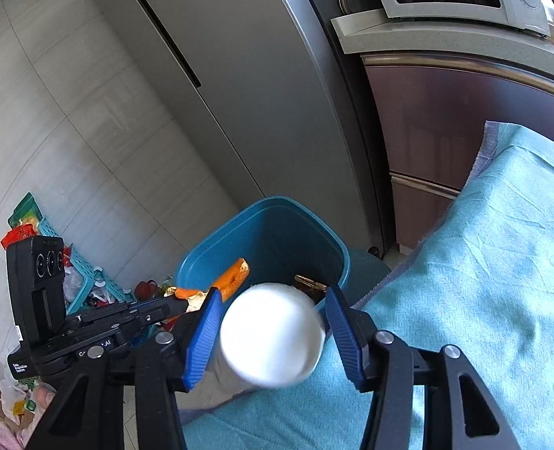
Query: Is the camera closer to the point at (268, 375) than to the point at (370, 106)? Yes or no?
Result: Yes
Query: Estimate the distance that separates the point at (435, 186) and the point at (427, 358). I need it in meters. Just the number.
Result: 0.57
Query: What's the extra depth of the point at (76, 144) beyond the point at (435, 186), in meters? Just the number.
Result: 0.29
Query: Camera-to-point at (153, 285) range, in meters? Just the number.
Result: 1.20
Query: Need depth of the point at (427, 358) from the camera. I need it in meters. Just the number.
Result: 0.07
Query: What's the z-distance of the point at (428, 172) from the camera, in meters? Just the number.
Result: 0.49
